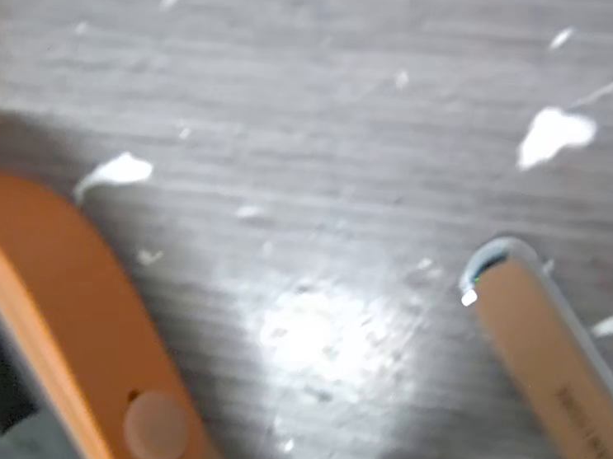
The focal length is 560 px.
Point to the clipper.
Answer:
(580, 409)

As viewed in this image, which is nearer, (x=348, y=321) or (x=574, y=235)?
(x=574, y=235)

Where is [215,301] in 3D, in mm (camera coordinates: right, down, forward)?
(-14, 12, 106)

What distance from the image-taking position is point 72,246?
0.108 metres

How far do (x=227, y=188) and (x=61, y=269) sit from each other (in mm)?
28

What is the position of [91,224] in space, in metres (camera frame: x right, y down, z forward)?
(-0.036, -0.001, 0.114)

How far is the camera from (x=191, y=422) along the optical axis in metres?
0.107

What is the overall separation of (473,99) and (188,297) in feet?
0.199

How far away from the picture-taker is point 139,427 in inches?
3.91

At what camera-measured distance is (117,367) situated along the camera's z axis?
0.103 meters

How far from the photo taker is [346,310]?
0.095m

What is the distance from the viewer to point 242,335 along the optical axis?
10.5cm

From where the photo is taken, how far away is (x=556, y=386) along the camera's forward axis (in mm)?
80

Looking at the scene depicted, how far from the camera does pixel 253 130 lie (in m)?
0.095

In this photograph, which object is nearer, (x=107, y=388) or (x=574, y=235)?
(x=574, y=235)

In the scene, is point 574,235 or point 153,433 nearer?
point 574,235

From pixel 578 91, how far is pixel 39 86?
0.295 feet

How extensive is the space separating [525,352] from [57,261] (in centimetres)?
7.6
